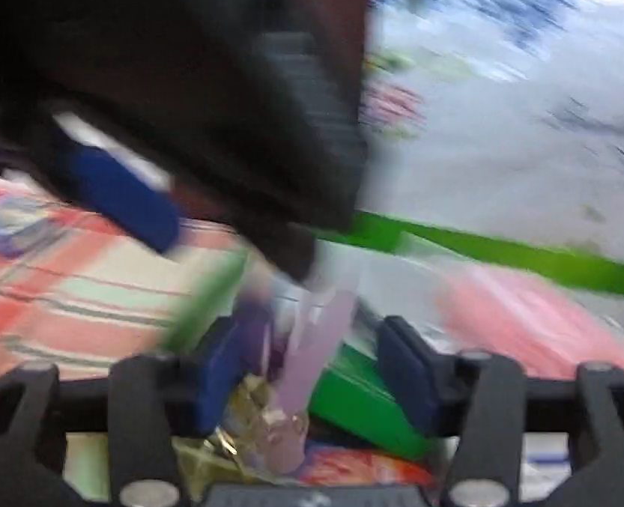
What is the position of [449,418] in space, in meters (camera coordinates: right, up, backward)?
(0.024, -0.030, -0.094)

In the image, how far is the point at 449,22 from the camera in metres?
0.407

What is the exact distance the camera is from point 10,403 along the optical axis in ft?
0.261

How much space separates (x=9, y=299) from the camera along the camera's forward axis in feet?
1.018

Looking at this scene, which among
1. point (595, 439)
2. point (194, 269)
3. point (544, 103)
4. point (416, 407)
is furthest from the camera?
point (544, 103)

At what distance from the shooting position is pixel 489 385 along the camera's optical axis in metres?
0.086

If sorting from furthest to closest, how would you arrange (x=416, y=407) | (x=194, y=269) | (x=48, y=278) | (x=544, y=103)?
(x=544, y=103), (x=194, y=269), (x=48, y=278), (x=416, y=407)

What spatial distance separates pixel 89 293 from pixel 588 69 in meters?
0.420

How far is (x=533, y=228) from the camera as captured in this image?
0.466 meters

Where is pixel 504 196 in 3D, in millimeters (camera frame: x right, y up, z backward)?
(165, 47, -457)

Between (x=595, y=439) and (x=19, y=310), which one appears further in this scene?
(x=19, y=310)

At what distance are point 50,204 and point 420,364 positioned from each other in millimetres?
444

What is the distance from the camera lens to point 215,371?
0.334ft

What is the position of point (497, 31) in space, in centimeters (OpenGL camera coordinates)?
(15.0, 17.6, -40.6)

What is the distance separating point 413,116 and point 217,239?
185 mm

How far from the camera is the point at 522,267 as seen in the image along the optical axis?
1.007 feet

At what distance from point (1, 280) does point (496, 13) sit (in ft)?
1.373

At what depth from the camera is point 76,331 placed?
29.2 centimetres

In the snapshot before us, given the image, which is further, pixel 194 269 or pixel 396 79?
pixel 396 79

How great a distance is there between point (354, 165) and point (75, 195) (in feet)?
0.337

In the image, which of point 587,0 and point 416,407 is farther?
point 587,0

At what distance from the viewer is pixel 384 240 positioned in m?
0.322

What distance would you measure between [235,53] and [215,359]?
59mm
